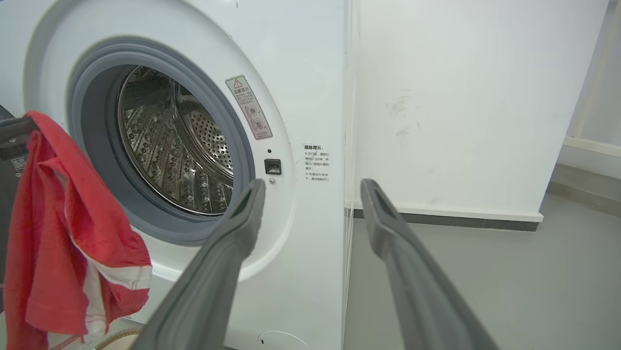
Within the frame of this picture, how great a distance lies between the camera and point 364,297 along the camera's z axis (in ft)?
2.214

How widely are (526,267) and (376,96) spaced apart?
0.725 meters

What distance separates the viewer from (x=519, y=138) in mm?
755

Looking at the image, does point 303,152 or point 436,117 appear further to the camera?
point 436,117

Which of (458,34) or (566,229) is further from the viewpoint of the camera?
(566,229)

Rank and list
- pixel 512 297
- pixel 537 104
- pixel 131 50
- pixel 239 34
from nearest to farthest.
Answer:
pixel 239 34 → pixel 131 50 → pixel 512 297 → pixel 537 104

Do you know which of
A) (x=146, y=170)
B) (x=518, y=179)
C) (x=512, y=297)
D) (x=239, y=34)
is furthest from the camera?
(x=518, y=179)

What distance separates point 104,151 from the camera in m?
0.442

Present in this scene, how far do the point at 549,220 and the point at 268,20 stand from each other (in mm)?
1253

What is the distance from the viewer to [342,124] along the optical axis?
269 millimetres

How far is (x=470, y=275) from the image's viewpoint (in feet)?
2.342

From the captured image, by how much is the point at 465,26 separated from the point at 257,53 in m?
0.720

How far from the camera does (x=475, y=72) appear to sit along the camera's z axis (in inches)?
28.15

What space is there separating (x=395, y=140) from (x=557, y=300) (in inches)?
25.26

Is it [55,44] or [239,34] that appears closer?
[239,34]

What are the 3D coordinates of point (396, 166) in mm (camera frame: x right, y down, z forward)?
(326, -21, 890)

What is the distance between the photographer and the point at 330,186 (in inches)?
11.92

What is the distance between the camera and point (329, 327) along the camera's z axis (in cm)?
42.4

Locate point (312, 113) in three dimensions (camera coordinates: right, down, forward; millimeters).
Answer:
(4, -66, 270)

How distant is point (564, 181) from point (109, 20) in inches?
65.31

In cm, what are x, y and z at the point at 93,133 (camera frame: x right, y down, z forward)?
(-38.5, -6.9, 41.5)

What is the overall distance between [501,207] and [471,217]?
4.27 inches

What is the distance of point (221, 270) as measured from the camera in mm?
69
